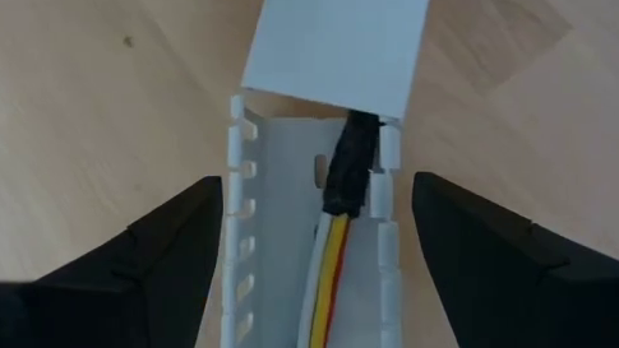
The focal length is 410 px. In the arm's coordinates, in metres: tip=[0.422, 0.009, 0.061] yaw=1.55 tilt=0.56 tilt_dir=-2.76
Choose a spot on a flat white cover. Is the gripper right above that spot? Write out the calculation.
Flat white cover: pixel (357, 5)
Going straight down, the gripper lands at: (331, 194)
Offset right in the picture ≈ 0.012 m
Offset up in the picture ≈ 0.056 m
Picture right, in the arm's axes = (cos(yaw), sin(yaw)) = (cos(1.55), sin(1.55)) = (0.021, 1.000)
Picture up, in the arm's axes = (-sin(yaw), cos(yaw)) = (-1.000, 0.021)
Move = offset right × picture right + offset up × picture up = 0.012 × (0.021, 1.000) + 0.056 × (-1.000, 0.021) = (-0.056, 0.013) m
New position = tip + move = (0.422, 0.009) + (-0.056, 0.013) = (0.366, 0.022) m
Length of the move = √((-0.056)² + 0.013²) = 0.057 m
Lined up (within 0.02 m)? 0.057 ≥ 0.02, so no
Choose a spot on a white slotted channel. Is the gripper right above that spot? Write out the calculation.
White slotted channel: pixel (306, 222)
Going straight down, the gripper lands at: (331, 194)
Offset right in the picture ≈ -0.013 m
Offset up in the picture ≈ -0.011 m
Picture right, in the arm's axes = (cos(yaw), sin(yaw)) = (cos(1.55), sin(1.55)) = (0.021, 1.000)
Picture up, in the arm's axes = (-sin(yaw), cos(yaw)) = (-1.000, 0.021)
Move = offset right × picture right + offset up × picture up = -0.013 × (0.021, 1.000) + (-0.011) × (-1.000, 0.021) = (0.011, -0.013) m
New position = tip + move = (0.422, 0.009) + (0.011, -0.013) = (0.433, -0.004) m
Length of the move = √(0.011² + (-0.013)²) = 0.017 m
Lined up (within 0.02 m)? 0.017 < 0.02, so yes
